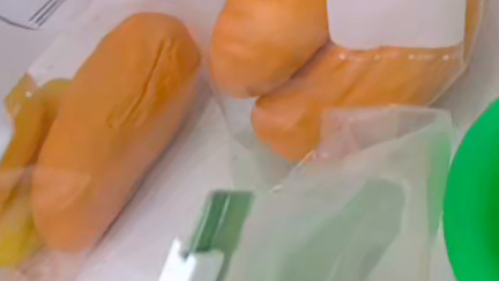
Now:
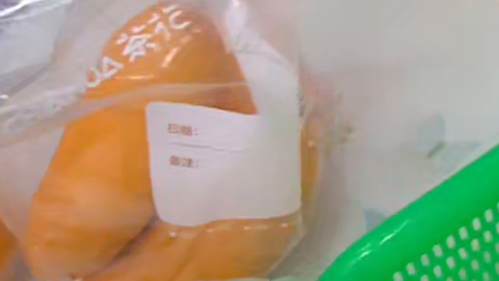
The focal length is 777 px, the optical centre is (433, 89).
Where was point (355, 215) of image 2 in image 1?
out of view
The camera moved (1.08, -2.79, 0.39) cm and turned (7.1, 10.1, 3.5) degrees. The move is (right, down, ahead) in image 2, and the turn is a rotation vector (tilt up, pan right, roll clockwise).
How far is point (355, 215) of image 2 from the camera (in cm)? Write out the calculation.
Same point in image 1: out of view, so can't triangulate
Depth ≈ 46.5 cm
